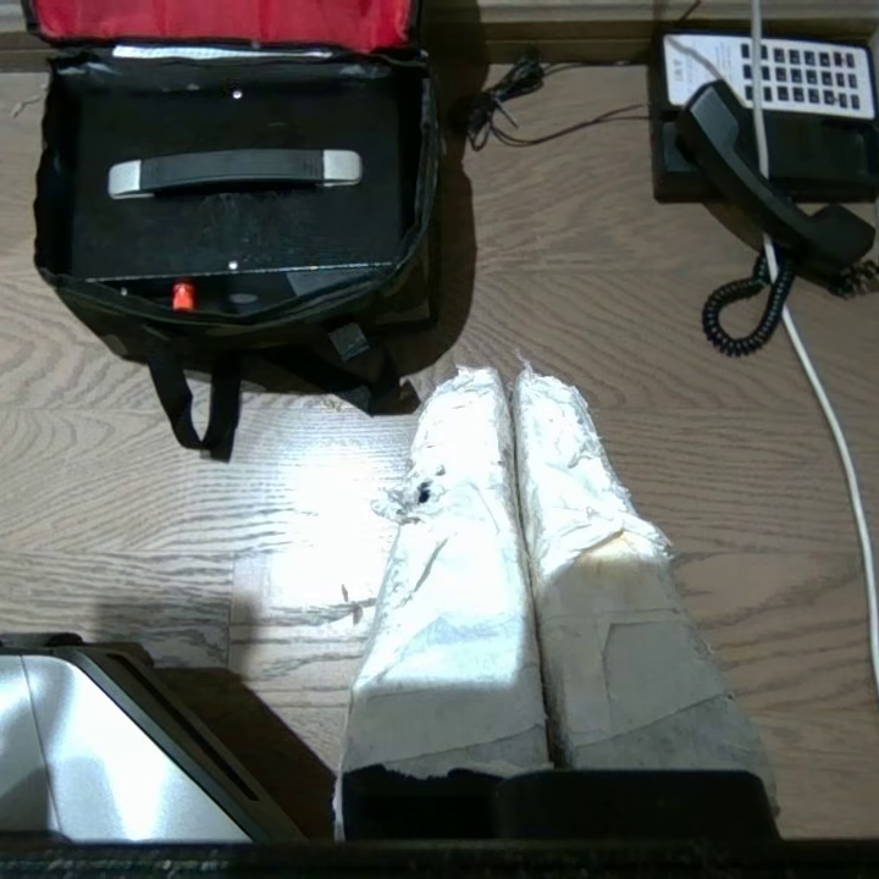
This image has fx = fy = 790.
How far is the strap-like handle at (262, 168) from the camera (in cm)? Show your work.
Physical size ≈ 19.9 cm
Edges: (109, 177), (360, 163)
Size in the image = sqrt((360 - 109)^2 + (177 - 163)^2) = 251 px
Distance from the camera = focal length * physical size / size in the image = 790 * 19.9 / 251 = 62.6 cm
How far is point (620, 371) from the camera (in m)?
0.739
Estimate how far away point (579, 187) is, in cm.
78.5
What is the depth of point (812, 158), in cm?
73.6
